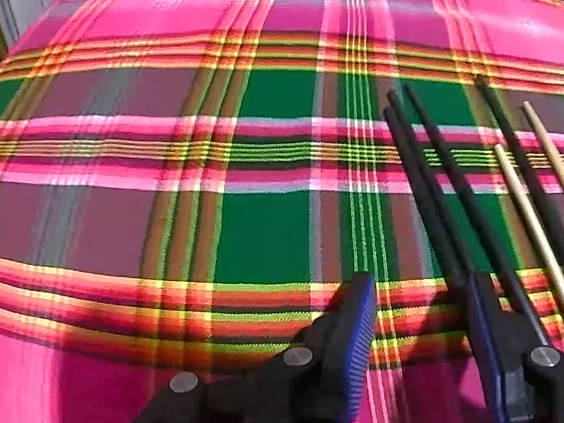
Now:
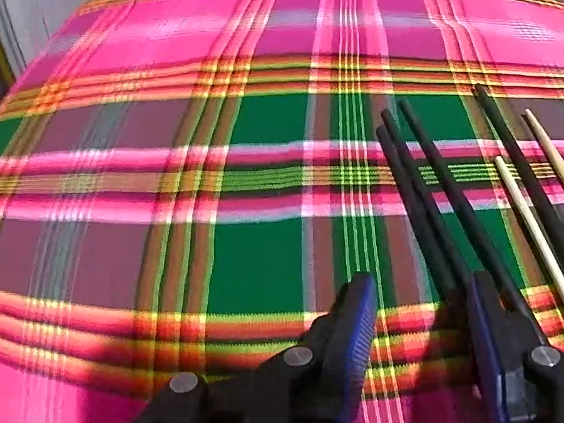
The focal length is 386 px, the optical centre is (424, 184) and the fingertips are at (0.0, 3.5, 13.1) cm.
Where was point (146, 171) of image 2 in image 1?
[152, 138]
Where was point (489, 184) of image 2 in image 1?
[488, 170]
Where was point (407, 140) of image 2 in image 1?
[412, 122]
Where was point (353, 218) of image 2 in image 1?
[359, 194]
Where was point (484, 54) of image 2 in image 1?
[486, 45]
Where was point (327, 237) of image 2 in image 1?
[334, 211]
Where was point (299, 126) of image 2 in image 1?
[307, 103]
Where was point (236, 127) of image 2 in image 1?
[244, 100]
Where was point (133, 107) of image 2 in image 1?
[139, 74]
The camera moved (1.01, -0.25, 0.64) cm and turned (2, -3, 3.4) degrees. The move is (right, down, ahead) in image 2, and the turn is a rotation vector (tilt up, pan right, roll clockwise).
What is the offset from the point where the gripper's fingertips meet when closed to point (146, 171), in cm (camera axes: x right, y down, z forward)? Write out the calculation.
In image 1: (152, 138)
Lens distortion: too large to triangulate
Depth by eye ~ 13.7 cm
Right of the camera ~ -12.3 cm
Down from the camera ~ -0.6 cm
Offset = (right, down, depth) - fingertips = (-12.3, -0.6, 13.7) - (0.0, 3.5, 13.1) = (-12.3, -4.1, 0.6) cm
Between the fingers? no
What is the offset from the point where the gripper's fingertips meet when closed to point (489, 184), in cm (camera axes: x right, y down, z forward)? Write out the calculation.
In image 1: (488, 170)
Lens distortion: small
Corrected for the turn = (488, 170) rotated by (-2, 3, -3.4) degrees = (508, 179)
Parallax in x = 508 - 489 = 19 px
Pixels from centre = 508 - 424 = 84 px
Depth = (focal length * move right - pixels from centre * move ahead) / parallax = (386 * 1.01 - 84 * 0.64) / 19 = (389.86 - 53.76) / 19 = 336.1 / 19 = 17.7 cm
Right of the camera = (x - centre x) * depth / focal length = (489 - 424) * 17.7 / 386 = 3.0 cm
Down from the camera = (y - centre y) * depth / focal length = (184 - 184) * 17.7 / 386 = 0.0 cm
Offset = (right, down, depth) - fingertips = (3.0, 0.0, 17.7) - (0.0, 3.5, 13.1) = (3.0, -3.5, 4.6) cm
Between the fingers? no
